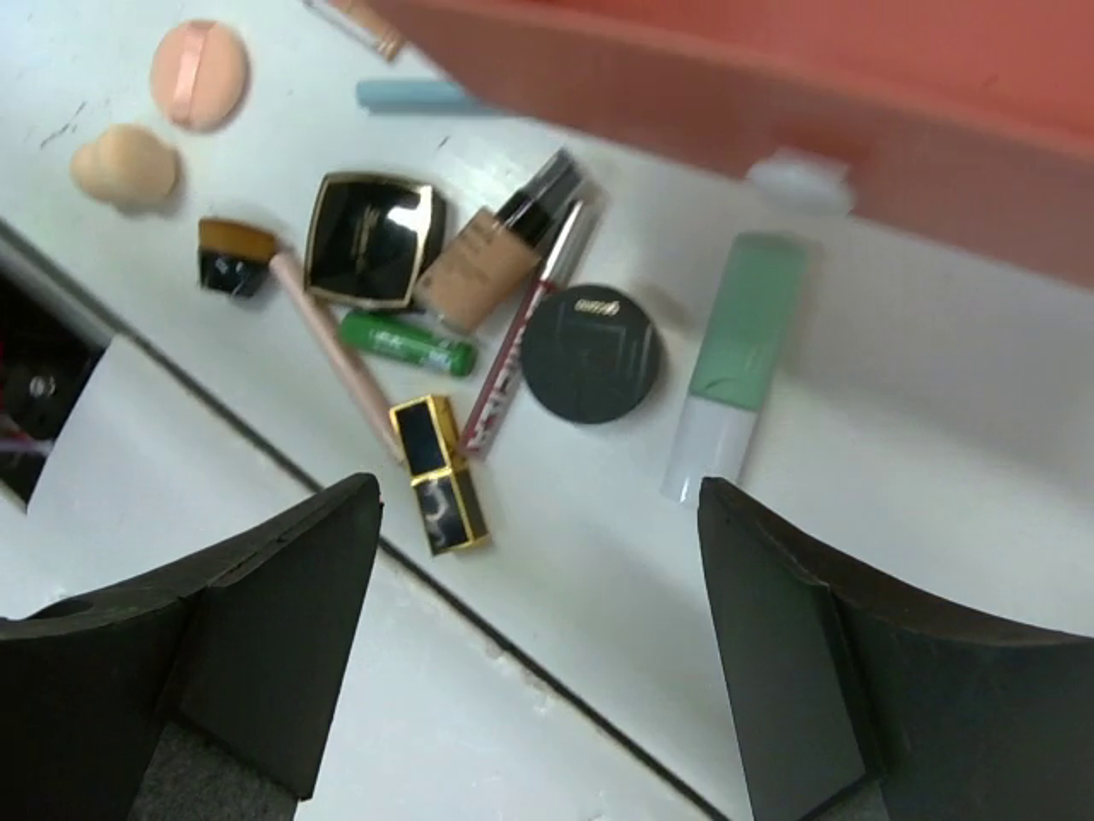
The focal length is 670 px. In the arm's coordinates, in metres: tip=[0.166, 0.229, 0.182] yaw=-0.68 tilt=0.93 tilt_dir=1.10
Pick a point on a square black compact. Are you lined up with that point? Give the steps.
Square black compact: at (378, 223)
Spot straight below the gripper: (650, 459)
Gap right in the picture ≈ -0.129 m
Gap up in the picture ≈ 0.114 m
Picture right, in the arm's axes = (cos(yaw), sin(yaw)) = (cos(-0.68), sin(-0.68)) = (0.778, -0.629)
Picture up, in the arm's axes = (-sin(yaw), cos(yaw)) = (0.629, 0.778)
Move = gap right × picture right + gap up × picture up = -0.129 × (0.778, -0.629) + 0.114 × (0.629, 0.778) = (-0.029, 0.170) m
Goal = tip + move = (0.166, 0.229) + (-0.029, 0.170) = (0.137, 0.399) m
Distance to move = √((-0.029)² + 0.170²) = 0.172 m
Lined up (within 0.02 m)? 0.172 ≥ 0.02, so no
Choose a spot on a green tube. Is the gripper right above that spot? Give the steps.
Green tube: at (388, 337)
Spot straight below the gripper: (650, 459)
Gap right in the picture ≈ -0.124 m
Gap up in the picture ≈ 0.058 m
Picture right, in the arm's axes = (cos(yaw), sin(yaw)) = (cos(-0.68), sin(-0.68)) = (0.778, -0.629)
Picture up, in the arm's axes = (-sin(yaw), cos(yaw)) = (0.629, 0.778)
Move = gap right × picture right + gap up × picture up = -0.124 × (0.778, -0.629) + 0.058 × (0.629, 0.778) = (-0.060, 0.123) m
Goal = tip + move = (0.166, 0.229) + (-0.060, 0.123) = (0.106, 0.352) m
Distance to move = √((-0.060)² + 0.123²) = 0.137 m
Lined up (within 0.02 m)? 0.137 ≥ 0.02, so no
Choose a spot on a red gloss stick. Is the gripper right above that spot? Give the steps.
Red gloss stick: at (499, 389)
Spot straight below the gripper: (650, 459)
Gap right in the picture ≈ -0.070 m
Gap up in the picture ≈ 0.033 m
Picture right, in the arm's axes = (cos(yaw), sin(yaw)) = (cos(-0.68), sin(-0.68)) = (0.778, -0.629)
Picture up, in the arm's axes = (-sin(yaw), cos(yaw)) = (0.629, 0.778)
Move = gap right × picture right + gap up × picture up = -0.070 × (0.778, -0.629) + 0.033 × (0.629, 0.778) = (-0.034, 0.070) m
Goal = tip + move = (0.166, 0.229) + (-0.034, 0.070) = (0.132, 0.299) m
Distance to move = √((-0.034)² + 0.070²) = 0.078 m
Lined up (within 0.02 m)? 0.078 ≥ 0.02, so no
